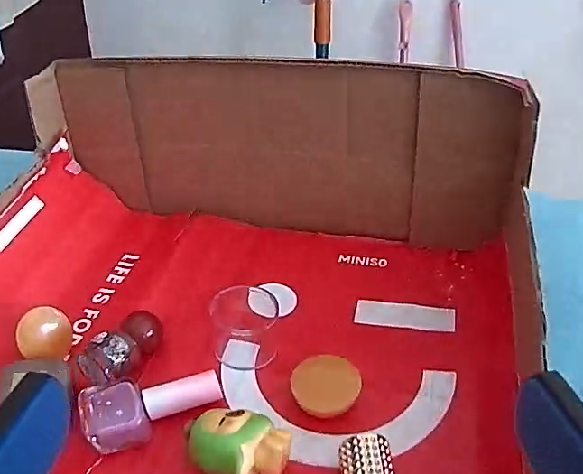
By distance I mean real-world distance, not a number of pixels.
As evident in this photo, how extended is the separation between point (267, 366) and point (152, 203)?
195mm

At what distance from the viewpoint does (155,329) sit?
1.056 ft

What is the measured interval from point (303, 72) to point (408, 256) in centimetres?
15.3

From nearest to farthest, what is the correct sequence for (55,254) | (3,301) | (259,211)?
(3,301) → (55,254) → (259,211)

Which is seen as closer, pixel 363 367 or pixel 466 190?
pixel 363 367

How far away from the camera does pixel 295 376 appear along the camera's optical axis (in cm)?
29.4

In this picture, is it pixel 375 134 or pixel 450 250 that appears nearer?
pixel 375 134

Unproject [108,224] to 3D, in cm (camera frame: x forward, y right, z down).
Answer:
(43.7, -15.0, -1.0)

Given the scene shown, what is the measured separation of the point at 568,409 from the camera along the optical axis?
3.51 inches

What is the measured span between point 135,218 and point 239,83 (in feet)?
0.507

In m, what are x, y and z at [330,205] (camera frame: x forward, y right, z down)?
(0.410, 0.029, -0.023)

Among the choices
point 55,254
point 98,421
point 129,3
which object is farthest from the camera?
point 129,3

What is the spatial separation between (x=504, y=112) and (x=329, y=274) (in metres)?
0.164

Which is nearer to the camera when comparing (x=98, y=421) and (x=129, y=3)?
(x=98, y=421)

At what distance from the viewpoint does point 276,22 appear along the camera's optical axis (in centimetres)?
127.4

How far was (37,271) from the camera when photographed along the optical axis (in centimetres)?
37.4

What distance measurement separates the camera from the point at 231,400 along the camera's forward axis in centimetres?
30.0

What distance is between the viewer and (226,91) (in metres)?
0.378

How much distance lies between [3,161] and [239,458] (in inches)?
19.41

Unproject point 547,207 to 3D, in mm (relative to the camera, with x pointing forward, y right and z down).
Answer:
(465, 232, -26)

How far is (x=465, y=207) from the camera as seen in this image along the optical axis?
38.0 centimetres

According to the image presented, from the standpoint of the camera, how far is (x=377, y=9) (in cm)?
118.0

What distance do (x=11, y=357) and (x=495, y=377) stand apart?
0.299 meters
